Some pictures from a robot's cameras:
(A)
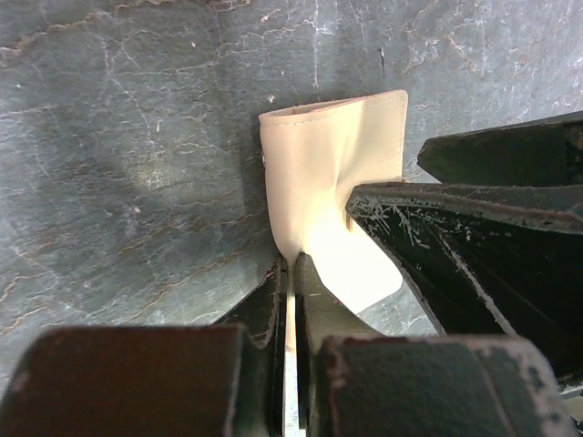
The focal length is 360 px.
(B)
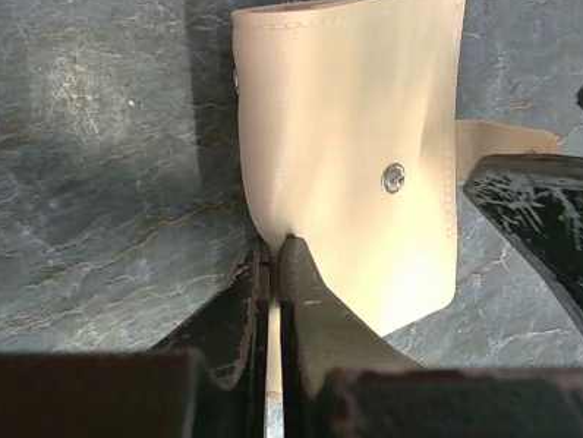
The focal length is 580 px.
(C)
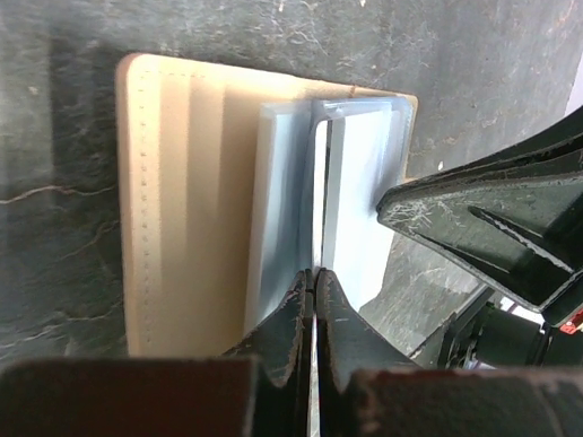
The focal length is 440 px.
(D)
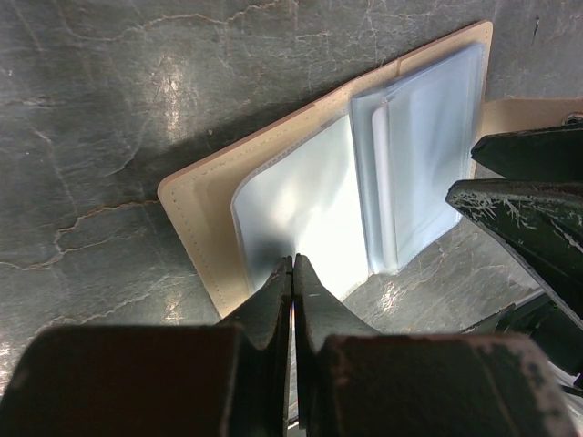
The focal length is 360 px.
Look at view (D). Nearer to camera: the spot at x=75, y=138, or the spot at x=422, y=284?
the spot at x=75, y=138
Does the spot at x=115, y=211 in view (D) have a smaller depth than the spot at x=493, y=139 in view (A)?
yep
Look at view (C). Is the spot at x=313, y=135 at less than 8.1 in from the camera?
yep
